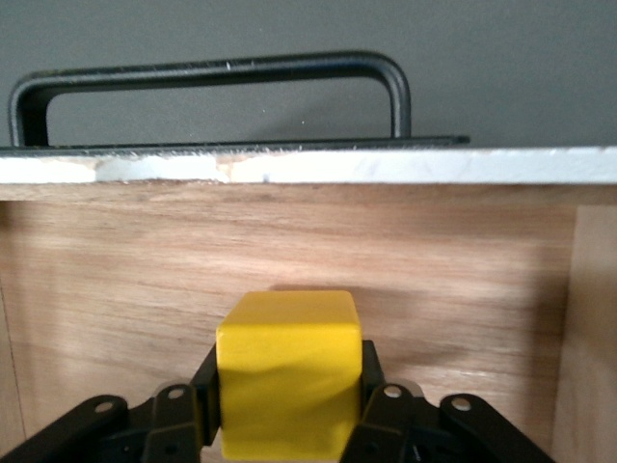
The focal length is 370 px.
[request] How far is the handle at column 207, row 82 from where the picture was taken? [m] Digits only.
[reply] 0.145
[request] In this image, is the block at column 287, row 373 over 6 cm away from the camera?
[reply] yes
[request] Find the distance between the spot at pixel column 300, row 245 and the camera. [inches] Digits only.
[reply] 6.9
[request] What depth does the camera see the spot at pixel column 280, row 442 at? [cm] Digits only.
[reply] 12.2
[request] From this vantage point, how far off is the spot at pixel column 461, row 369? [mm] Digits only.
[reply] 171
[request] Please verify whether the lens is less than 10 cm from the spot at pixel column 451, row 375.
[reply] no
